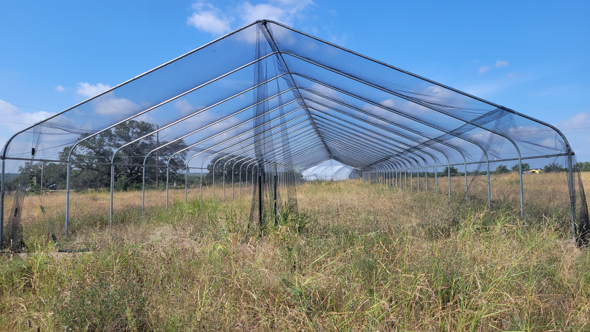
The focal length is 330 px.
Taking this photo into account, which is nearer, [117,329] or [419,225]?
[117,329]

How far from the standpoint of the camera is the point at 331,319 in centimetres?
239

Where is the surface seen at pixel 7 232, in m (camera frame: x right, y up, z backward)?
(-4.53, -1.06, -5.13)

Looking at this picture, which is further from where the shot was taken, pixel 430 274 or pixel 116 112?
pixel 116 112

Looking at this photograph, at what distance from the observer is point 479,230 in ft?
16.4

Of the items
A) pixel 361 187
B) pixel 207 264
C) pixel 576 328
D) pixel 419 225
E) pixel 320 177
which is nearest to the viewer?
pixel 576 328

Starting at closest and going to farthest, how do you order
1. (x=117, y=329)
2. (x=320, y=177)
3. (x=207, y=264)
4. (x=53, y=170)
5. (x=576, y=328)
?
(x=576, y=328) → (x=117, y=329) → (x=207, y=264) → (x=53, y=170) → (x=320, y=177)

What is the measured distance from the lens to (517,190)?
6539 millimetres

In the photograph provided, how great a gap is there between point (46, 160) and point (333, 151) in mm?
18147

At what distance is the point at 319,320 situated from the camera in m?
2.46

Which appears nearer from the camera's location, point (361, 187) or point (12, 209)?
point (12, 209)

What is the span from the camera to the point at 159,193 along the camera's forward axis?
9.53 metres

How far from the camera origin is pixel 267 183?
5.41m

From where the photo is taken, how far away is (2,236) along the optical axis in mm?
5098

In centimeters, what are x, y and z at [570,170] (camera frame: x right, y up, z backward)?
(444, -8, -525)

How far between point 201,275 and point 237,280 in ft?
1.17

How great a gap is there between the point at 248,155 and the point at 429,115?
8661mm

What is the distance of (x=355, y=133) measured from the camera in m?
11.6

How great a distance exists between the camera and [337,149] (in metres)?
19.9

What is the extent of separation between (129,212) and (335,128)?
6.95 m

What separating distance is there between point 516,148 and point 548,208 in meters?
1.33

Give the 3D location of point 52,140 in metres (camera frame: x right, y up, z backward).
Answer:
(-4.10, 0.44, -5.50)

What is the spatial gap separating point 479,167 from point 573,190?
2542 millimetres
